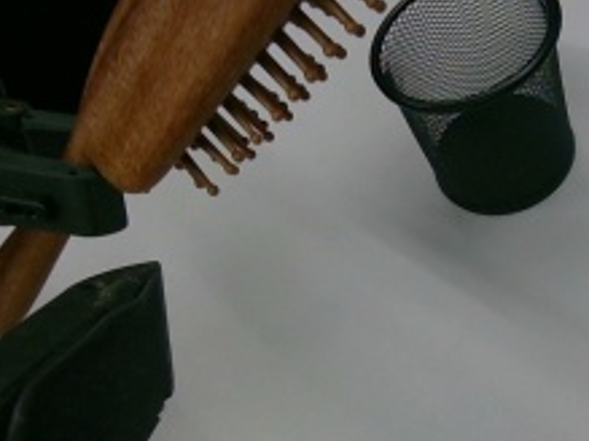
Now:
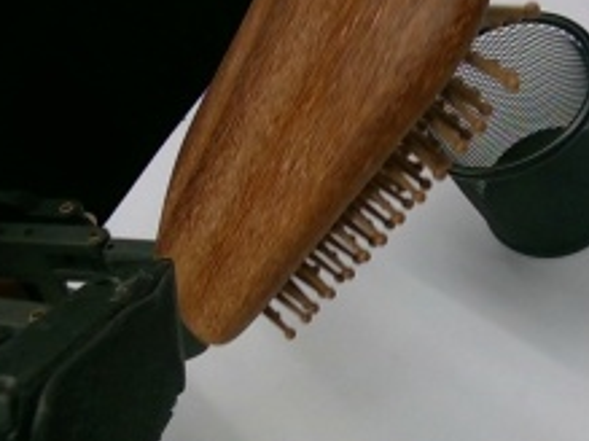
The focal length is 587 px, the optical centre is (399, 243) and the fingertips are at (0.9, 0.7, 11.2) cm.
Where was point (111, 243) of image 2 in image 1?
[29, 114]
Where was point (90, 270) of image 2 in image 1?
[5, 144]
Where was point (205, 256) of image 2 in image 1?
[123, 98]
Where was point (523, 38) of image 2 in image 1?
out of view
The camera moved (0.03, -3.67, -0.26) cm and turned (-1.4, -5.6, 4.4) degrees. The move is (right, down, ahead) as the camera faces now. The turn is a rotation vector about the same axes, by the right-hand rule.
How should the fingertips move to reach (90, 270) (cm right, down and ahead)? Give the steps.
Same point in image 1: (5, 144)
Lens distortion: small
Corrected for the turn = (5, 144) rotated by (1.4, 5.6, -4.4) degrees = (76, 162)
Disparity in y = 162 - 270 = -108 px
Pixels from centre = 162 - 243 = -81 px
Depth = (focal length · move down - pixels from centre · move ahead) / disparity = (587 · (-3.67) - (-81) · (-0.26)) / (-108) = (-2154.29 - 21.06) / (-108) = -2175.35 / (-108) = 20.1 cm
Right of the camera = (x - centre x) · depth / focal length = (90 - 399) · 20.1 / 587 = -10.6 cm
Down from the camera = (y - centre y) · depth / focal length = (270 - 243) · 20.1 / 587 = 0.9 cm
From the fingertips = (right, down, depth) - fingertips = (-10.6, 0.9, 20.1) - (0.9, 0.7, 11.2) = (-11.5, 0.2, 8.9) cm
Would the fingertips close on that exact spot? no
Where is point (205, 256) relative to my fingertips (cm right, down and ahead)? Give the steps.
Same point in image 1: (123, 98)
Lens distortion: small
Corrected for the turn = (123, 98) rotated by (1.4, 5.6, -4.4) degrees = (178, 108)
Disparity in y = 108 - 256 = -148 px
Pixels from centre = 108 - 243 = -135 px
Depth = (focal length · move down - pixels from centre · move ahead) / disparity = (587 · (-3.67) - (-135) · (-0.26)) / (-148) = (-2154.29 - 35.1) / (-148) = -2189.39 / (-148) = 14.8 cm
Right of the camera = (x - centre x) · depth / focal length = (205 - 399) · 14.8 / 587 = -4.9 cm
Down from the camera = (y - centre y) · depth / focal length = (256 - 243) · 14.8 / 587 = 0.3 cm
From the fingertips = (right, down, depth) - fingertips = (-4.9, 0.3, 14.8) - (0.9, 0.7, 11.2) = (-5.8, -0.4, 3.6) cm
Would the fingertips close on that exact spot? no
